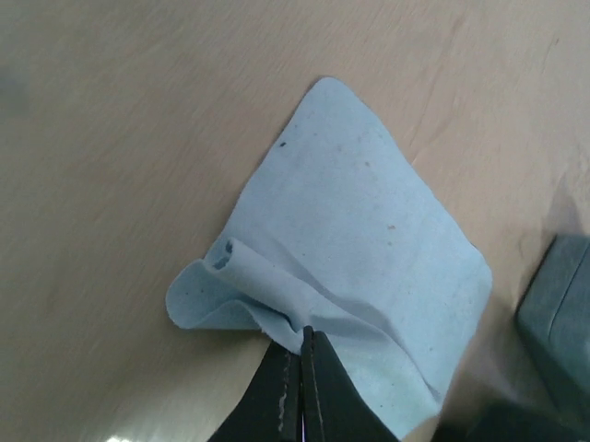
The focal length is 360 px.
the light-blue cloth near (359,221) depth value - 4.5 inches
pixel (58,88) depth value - 2.7 inches
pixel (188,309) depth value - 3.4 inches
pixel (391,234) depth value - 4.8 inches
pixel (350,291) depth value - 4.5 inches
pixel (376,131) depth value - 4.5 inches
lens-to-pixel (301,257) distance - 4.0 inches
